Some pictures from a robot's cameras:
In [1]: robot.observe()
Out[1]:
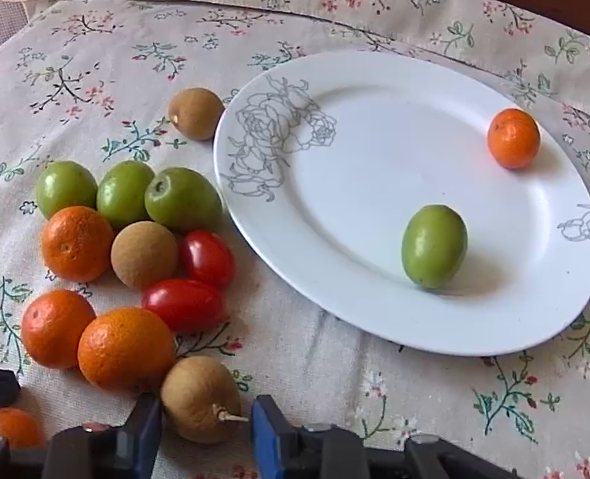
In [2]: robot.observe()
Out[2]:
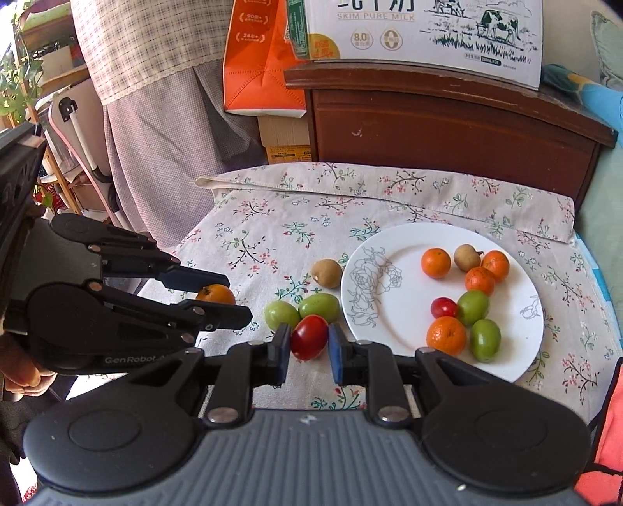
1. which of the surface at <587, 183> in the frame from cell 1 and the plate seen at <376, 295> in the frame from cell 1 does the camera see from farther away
The surface at <587, 183> in the frame from cell 1.
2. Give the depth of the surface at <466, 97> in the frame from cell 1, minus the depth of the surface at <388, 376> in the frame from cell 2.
21.5 cm.
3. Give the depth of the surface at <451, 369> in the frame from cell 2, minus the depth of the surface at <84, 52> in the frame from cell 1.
-23.4 cm.
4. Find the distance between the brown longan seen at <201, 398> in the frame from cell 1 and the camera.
Approx. 14.5 cm.
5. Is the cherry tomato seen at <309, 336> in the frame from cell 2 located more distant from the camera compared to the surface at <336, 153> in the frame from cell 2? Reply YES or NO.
NO.
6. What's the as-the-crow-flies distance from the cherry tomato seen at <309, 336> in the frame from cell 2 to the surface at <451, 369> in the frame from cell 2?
Approx. 7.4 cm.
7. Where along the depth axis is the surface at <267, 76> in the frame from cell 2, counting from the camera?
Approx. 43.8 cm.
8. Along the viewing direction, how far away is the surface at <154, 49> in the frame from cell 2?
Approx. 37.2 cm.
